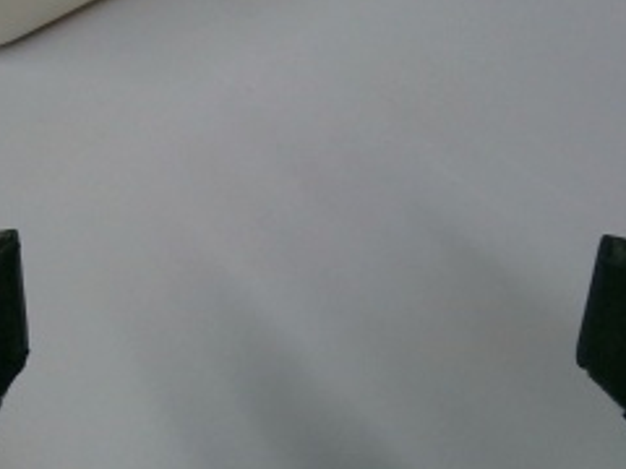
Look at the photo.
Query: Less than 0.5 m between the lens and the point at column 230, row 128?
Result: yes
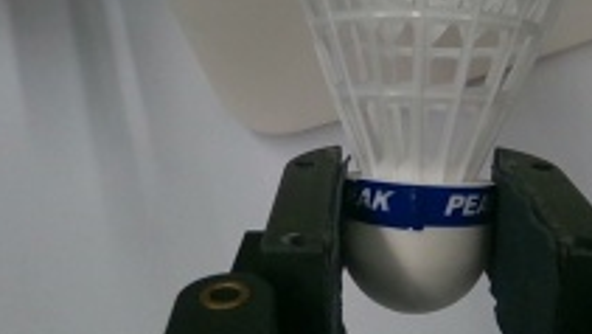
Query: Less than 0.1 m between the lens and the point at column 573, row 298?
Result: yes
